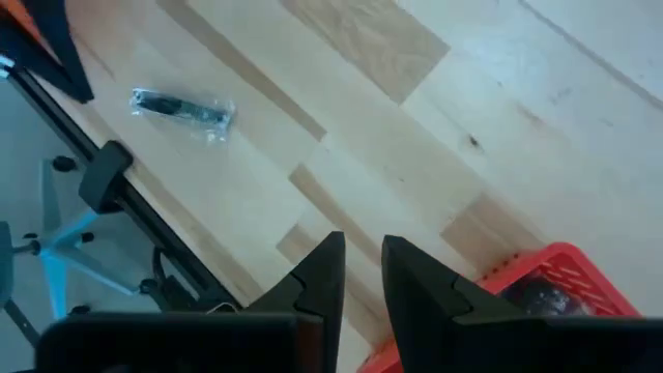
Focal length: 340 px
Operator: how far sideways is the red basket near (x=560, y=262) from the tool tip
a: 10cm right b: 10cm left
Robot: a
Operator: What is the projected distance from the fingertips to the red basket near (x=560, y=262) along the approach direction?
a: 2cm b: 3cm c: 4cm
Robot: c
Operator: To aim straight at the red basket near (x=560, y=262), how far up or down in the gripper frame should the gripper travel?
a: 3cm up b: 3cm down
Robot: b
